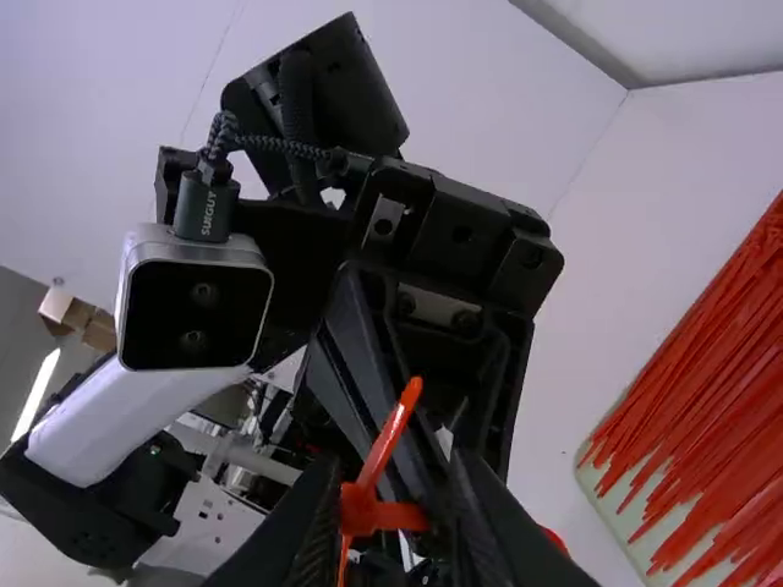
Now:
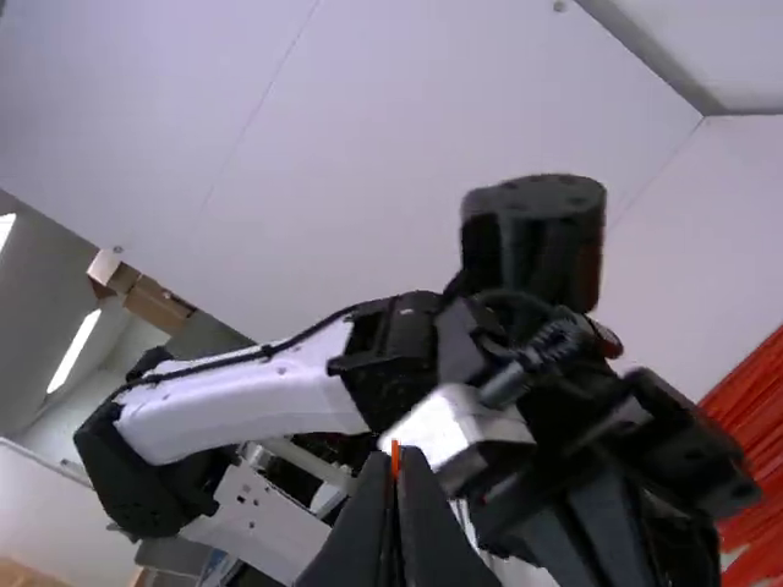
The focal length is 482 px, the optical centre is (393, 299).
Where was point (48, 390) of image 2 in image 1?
[11, 439]
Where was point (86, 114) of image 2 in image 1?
[5, 144]
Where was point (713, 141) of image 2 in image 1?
[638, 112]
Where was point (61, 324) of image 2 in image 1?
[18, 369]
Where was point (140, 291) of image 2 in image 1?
[98, 325]
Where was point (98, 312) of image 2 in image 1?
[57, 351]
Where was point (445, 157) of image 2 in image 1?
hidden
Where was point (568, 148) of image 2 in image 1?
[503, 133]
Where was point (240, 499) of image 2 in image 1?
[202, 515]
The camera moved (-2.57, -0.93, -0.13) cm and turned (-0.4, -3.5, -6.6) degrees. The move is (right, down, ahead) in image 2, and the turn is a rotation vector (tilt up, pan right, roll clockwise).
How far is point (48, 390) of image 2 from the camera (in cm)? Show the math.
Same point in image 1: (11, 439)
Lens distortion: small
With the camera's turn undone = (11, 439) rotated by (0.4, 3.5, 6.6) degrees = (45, 388)
Parallax in x = 45 − 48 = -3 px, too small to triangulate
Depth by eye ≈ 371.2 cm
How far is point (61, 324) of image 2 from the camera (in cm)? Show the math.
Same point in image 1: (18, 369)
Lens distortion: small
With the camera's turn undone = (18, 369) rotated by (0.4, 3.5, 6.6) degrees = (58, 323)
Parallax in x = 58 − 61 = -3 px, too small to triangulate
Depth by eye ≈ 344.0 cm
